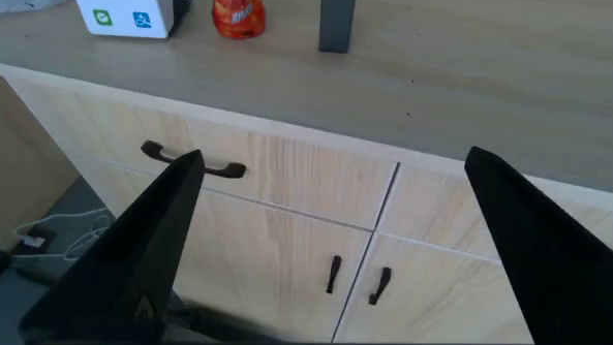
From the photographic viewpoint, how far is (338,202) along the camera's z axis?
41.6cm

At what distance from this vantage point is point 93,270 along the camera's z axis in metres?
0.071

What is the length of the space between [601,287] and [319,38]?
0.364m

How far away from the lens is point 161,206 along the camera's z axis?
0.092m

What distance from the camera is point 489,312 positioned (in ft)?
1.960

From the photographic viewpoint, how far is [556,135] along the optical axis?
32.8cm

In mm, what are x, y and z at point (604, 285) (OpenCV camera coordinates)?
(62, 24, 68)

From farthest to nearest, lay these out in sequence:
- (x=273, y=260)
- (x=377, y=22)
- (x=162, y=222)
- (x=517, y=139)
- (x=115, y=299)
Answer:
(x=273, y=260) → (x=377, y=22) → (x=517, y=139) → (x=162, y=222) → (x=115, y=299)

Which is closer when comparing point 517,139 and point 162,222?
point 162,222

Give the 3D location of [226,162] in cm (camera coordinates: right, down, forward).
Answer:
(-9.5, -1.2, 40.5)

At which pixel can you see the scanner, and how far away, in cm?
(128, 11), 37.9 cm

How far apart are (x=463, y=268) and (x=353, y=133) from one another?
300mm

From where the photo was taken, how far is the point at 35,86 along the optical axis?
1.275 feet

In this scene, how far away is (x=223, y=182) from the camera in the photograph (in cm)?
45.1

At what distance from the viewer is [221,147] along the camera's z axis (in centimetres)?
38.2

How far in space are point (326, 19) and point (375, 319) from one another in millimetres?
689

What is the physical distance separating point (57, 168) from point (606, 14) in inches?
65.23

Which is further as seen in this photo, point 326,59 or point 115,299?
point 326,59
